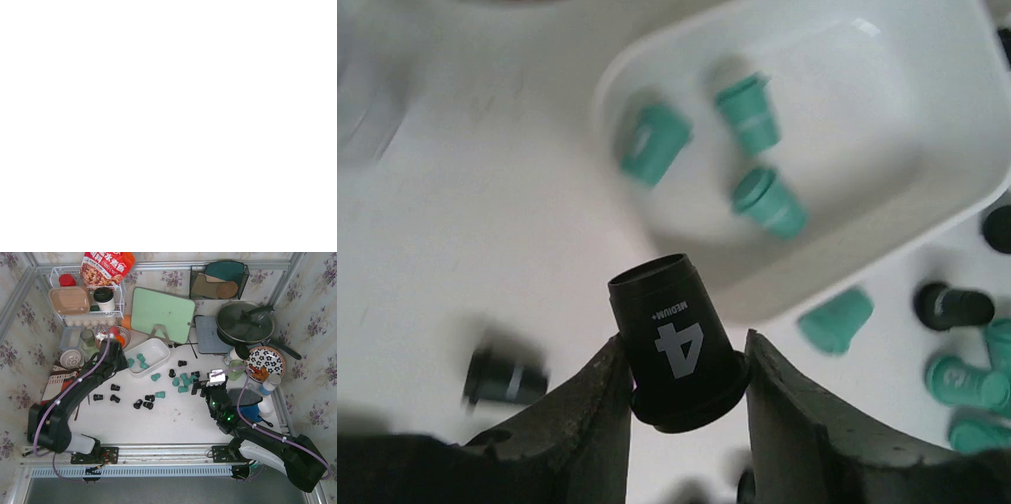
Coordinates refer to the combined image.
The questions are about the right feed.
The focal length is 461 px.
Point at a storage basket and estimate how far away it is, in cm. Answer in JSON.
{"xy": [893, 122], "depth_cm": 32.5}
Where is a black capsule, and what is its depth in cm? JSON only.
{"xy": [671, 331], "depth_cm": 12.1}
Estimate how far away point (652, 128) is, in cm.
26.3
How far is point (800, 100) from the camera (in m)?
0.309
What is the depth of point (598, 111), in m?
0.240
